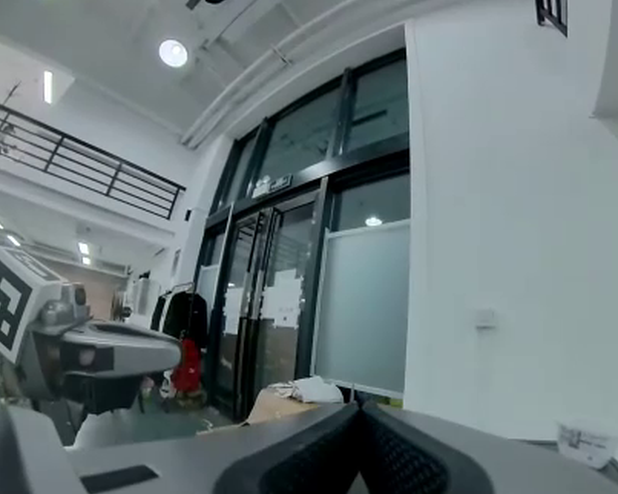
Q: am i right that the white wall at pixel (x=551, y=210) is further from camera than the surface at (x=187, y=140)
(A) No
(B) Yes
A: A
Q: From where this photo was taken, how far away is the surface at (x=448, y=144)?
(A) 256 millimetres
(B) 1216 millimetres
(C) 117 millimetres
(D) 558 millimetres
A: B
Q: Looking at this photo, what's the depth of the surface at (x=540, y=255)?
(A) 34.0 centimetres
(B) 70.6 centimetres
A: B
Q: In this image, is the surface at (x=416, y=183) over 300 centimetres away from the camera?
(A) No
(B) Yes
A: A
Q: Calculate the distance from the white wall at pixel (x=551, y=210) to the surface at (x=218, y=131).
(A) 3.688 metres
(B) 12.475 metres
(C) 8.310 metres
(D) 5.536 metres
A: D
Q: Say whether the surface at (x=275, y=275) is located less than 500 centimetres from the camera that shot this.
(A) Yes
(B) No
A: A
